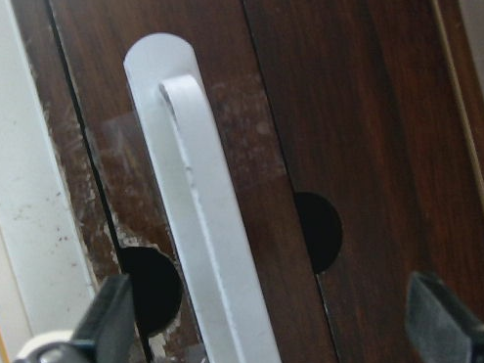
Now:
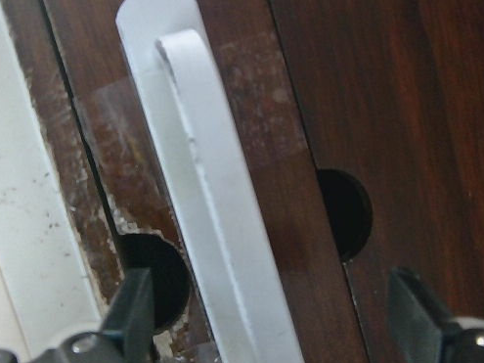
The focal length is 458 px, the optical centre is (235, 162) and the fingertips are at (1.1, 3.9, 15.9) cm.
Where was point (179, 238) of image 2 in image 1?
[173, 251]
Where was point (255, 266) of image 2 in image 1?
[240, 275]
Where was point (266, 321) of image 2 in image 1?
[248, 323]
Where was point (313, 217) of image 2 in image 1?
[290, 234]
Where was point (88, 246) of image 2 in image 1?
[94, 257]
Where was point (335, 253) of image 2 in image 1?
[310, 266]
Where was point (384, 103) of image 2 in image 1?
[353, 136]
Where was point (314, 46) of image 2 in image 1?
[293, 86]
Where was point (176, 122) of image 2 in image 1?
[175, 153]
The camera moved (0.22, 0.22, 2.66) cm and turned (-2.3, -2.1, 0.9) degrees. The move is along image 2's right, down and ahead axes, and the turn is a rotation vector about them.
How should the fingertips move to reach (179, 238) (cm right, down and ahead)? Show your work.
In image 1: (173, 251)
Lens distortion: small
With the camera's turn undone = (173, 251) rotated by (2.3, 2.1, -0.9) degrees = (192, 233)
Disparity in x = 192 - 179 = 13 px
Pixels from centre = 192 - 235 = -43 px
Depth = (focal length × move right - pixels from centre × move ahead) / disparity = (458 × 0.22 - (-43) × 2.66) / 13 = (100.76 - (-114.38)) / 13 = 215.14 / 13 = 16.5 cm
Right of the camera = (x - centre x) × depth / focal length = (179 - 235) × 16.5 / 458 = -2.0 cm
Down from the camera = (y - centre y) × depth / focal length = (238 - 162) × 16.5 / 458 = 2.7 cm
From the fingertips = (right, down, depth) - fingertips = (-2.0, 2.7, 16.5) - (1.1, 3.9, 15.9) = (-3.1, -1.2, 0.6) cm
Between the fingers? maybe
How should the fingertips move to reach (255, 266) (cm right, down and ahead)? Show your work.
In image 1: (240, 275)
Lens distortion: small
With the camera's turn undone = (240, 275) rotated by (2.3, 2.1, -0.9) degrees = (258, 256)
Disparity in y = 256 - 266 = -10 px
Pixels from centre = 256 - 162 = 94 px
Depth = (focal length × move down - pixels from centre × move ahead) / disparity = (458 × 0.22 - 94 × 2.66) / (-10) = (100.76 - 250.04) / (-10) = -149.28 / (-10) = 14.9 cm
Right of the camera = (x - centre x) × depth / focal length = (255 - 235) × 14.9 / 458 = 0.7 cm
Down from the camera = (y - centre y) × depth / focal length = (266 - 162) × 14.9 / 458 = 3.4 cm
From the fingertips = (right, down, depth) - fingertips = (0.7, 3.4, 14.9) - (1.1, 3.9, 15.9) = (-0.4, -0.5, -1.0) cm
Between the fingers? yes
